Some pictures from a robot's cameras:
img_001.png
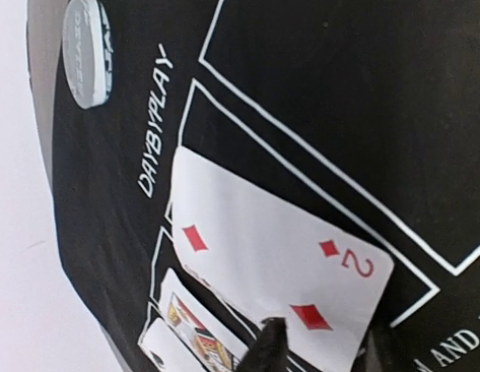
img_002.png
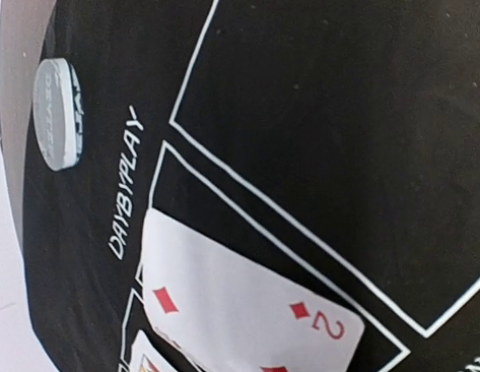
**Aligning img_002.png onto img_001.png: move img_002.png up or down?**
Up

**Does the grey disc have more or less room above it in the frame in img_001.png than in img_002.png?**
Less

